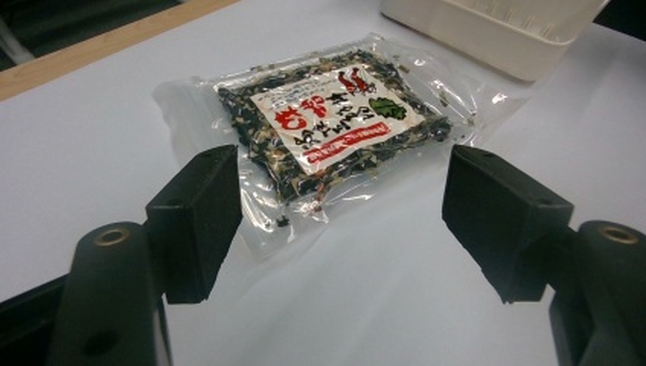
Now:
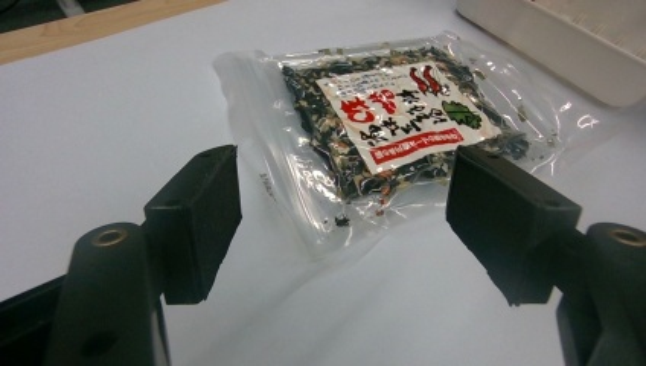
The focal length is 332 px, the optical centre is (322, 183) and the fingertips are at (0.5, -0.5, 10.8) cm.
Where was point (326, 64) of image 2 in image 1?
[259, 80]
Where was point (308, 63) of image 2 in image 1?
[242, 81]
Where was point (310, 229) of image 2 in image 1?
[253, 233]
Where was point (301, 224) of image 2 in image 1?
[245, 231]
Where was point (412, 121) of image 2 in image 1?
[341, 121]
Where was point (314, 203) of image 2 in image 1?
[256, 209]
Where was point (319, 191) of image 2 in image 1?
[259, 198]
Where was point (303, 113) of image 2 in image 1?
[240, 129]
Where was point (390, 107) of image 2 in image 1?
[321, 111]
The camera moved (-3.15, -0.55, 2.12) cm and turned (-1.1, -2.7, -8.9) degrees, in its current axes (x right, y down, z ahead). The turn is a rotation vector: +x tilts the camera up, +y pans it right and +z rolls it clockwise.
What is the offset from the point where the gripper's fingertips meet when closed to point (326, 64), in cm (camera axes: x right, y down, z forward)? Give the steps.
Same point in image 1: (259, 80)
Lens distortion: small
With the camera's turn undone = (259, 80) rotated by (1.1, 2.7, 8.9) degrees = (292, 66)
Disparity in x = 292 − 326 = -34 px
Pixels from centre = 292 − 322 = -30 px
Depth = (focal length × move right − pixels from centre × move ahead) / disparity = (332 × (-3.15) − (-30) × 2.12) / (-34) = (-1045.8 − (-63.6)) / (-34) = -982.2 / (-34) = 28.9 cm
Right of the camera = (x − centre x) × depth / focal length = (326 − 322) × 28.9 / 332 = 0.3 cm
Down from the camera = (y − centre y) × depth / focal length = (64 − 183) × 28.9 / 332 = -10.4 cm
Offset = (right, down, depth) − fingertips = (0.3, -10.4, 28.9) − (0.5, -0.5, 10.8) = (-0.2, -9.9, 18.1) cm
Between the fingers? no
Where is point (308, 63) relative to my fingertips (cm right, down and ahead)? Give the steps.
Same point in image 1: (242, 81)
Lens distortion: small
With the camera's turn undone = (242, 81) rotated by (1.1, 2.7, 8.9) degrees = (275, 65)
Disparity in x = 275 − 308 = -33 px
Pixels from centre = 275 − 322 = -47 px
Depth = (focal length × move right − pixels from centre × move ahead) / disparity = (332 × (-3.15) − (-47) × 2.12) / (-33) = (-1045.8 − (-99.64)) / (-33) = -946.16 / (-33) = 28.7 cm
Right of the camera = (x − centre x) × depth / focal length = (308 − 322) × 28.7 / 332 = -1.2 cm
Down from the camera = (y − centre y) × depth / focal length = (63 − 183) × 28.7 / 332 = -10.4 cm
Offset = (right, down, depth) − fingertips = (-1.2, -10.4, 28.7) − (0.5, -0.5, 10.8) = (-1.7, -9.9, 17.9) cm
Between the fingers? no
